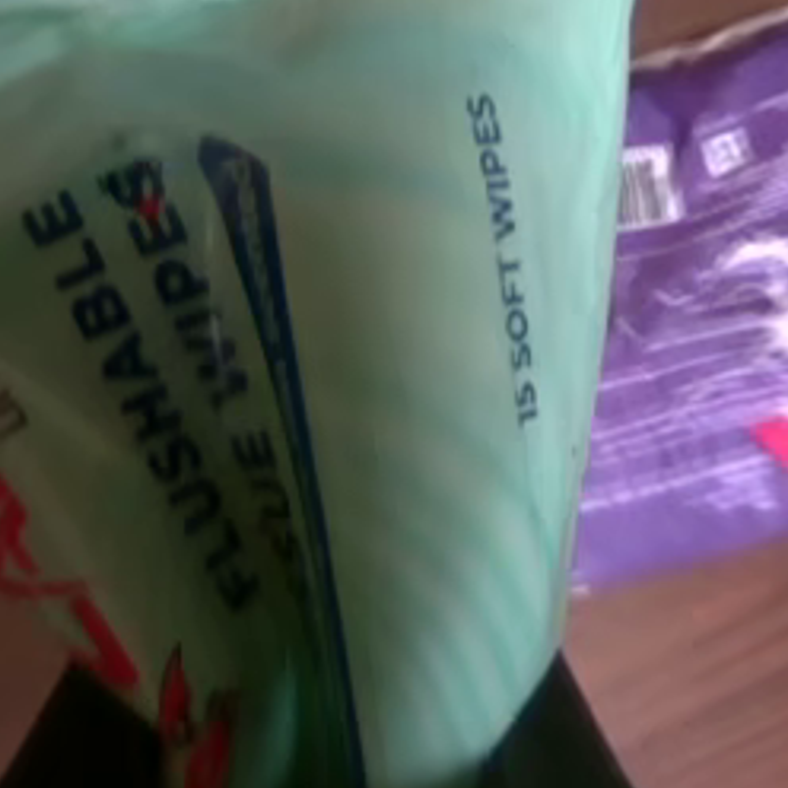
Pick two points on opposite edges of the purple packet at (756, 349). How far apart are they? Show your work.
Real size ~ 12.8 cm
Opposite edges: (715, 36), (781, 534)
Size in pixels = sqrt((781 - 715)**2 + (534 - 36)**2) = 502 px
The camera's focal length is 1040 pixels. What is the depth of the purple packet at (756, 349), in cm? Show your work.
Depth = focal length * real size / size in pixels = 1040 * 12.8 / 502 = 26.5 cm
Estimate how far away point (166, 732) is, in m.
0.068
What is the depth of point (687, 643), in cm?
31.5
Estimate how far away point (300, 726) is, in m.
0.075
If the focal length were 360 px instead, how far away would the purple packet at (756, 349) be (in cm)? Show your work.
Depth = focal length * real size / size in pixels = 360 * 12.8 / 502 = 9.2 cm
